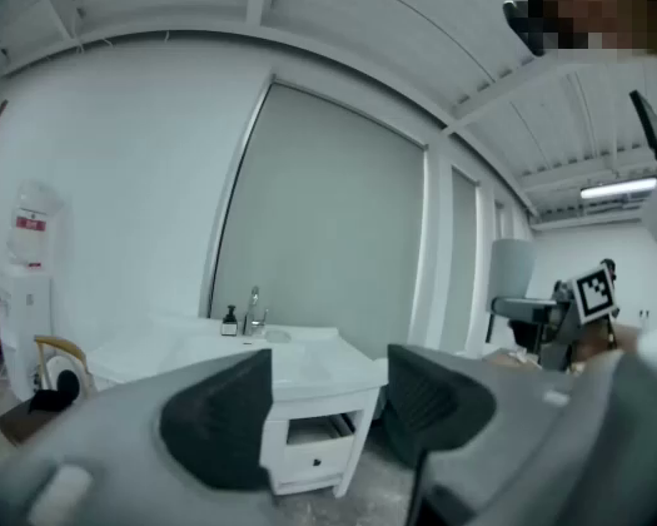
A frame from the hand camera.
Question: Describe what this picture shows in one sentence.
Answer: A wide-angle view past the grey and black jaws of a gripper shows a white vanity with a sink and faucet in front of a large covered window in a white-walled room.

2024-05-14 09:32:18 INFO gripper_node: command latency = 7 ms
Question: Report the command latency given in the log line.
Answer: 7 ms

Question: How far is the point at pixel (305, 358) away from pixel (339, 204)? Report lengths in cm.
Answer: 105.2 cm

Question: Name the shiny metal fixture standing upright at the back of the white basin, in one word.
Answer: Faucet

Question: If I'm looking through this camera, how far away is the point at pixel (305, 358)? Report lengths in cm.
Answer: 80.7 cm

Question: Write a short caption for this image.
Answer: Gripper facing a white sink vanity

